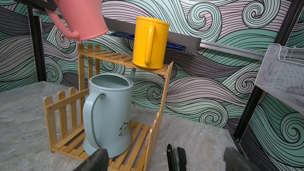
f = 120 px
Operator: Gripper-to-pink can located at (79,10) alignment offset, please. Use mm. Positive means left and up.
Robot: 203, 107
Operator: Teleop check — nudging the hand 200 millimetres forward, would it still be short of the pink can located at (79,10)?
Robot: Yep
